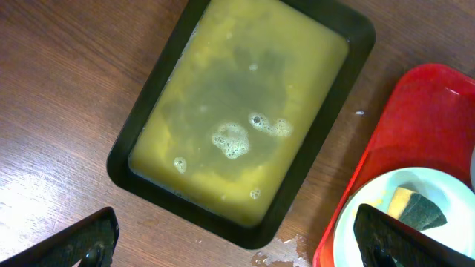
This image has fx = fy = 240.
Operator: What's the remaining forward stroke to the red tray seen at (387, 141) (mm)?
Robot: 189 millimetres
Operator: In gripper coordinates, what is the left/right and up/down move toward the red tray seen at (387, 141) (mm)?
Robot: Right 182 millimetres; down 64 millimetres
